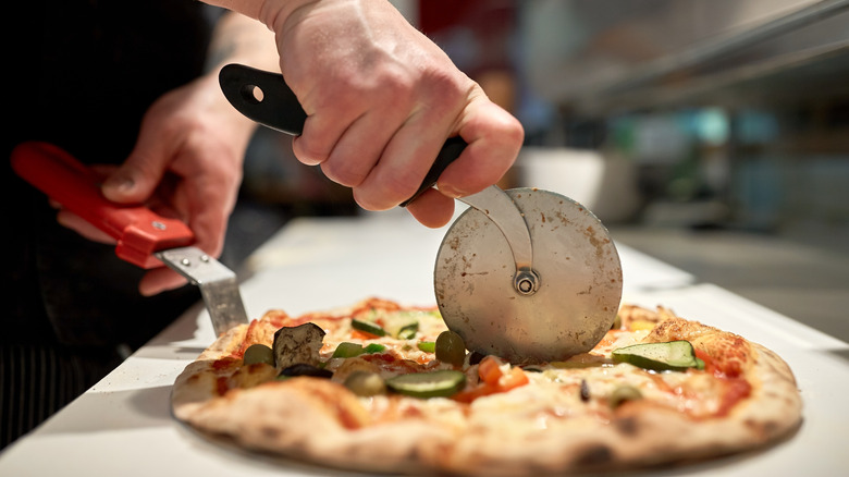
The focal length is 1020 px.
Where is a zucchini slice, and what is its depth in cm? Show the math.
Pixel: (660, 356)
Endpoints: (613, 354), (703, 362)
Span in pixels = √((703 - 613)² + (362 - 354)²) = 90 px
Actual span ≈ 4.7 cm
Distance from the camera = focal length × actual span / span in pixels = 1020 × 4.7 / 90 = 53.3 cm
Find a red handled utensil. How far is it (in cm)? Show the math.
Pixel: (132, 229)
Endpoints: (19, 146), (247, 320)
Span in pixels = √((247 - 19)² + (320 - 146)²) = 287 px
Actual span ≈ 18.6 cm
Distance from the camera = focal length × actual span / span in pixels = 1020 × 18.6 / 287 = 66.1 cm
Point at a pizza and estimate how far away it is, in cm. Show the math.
Pixel: (481, 399)
Endpoints: (176, 390), (799, 403)
Span in pixels = √((799 - 176)² + (403 - 390)²) = 623 px
Actual span ≈ 29.4 cm
Distance from the camera = focal length × actual span / span in pixels = 1020 × 29.4 / 623 = 48.1 cm
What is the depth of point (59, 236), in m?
0.73
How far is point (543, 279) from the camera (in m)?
0.56
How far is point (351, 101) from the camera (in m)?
0.50
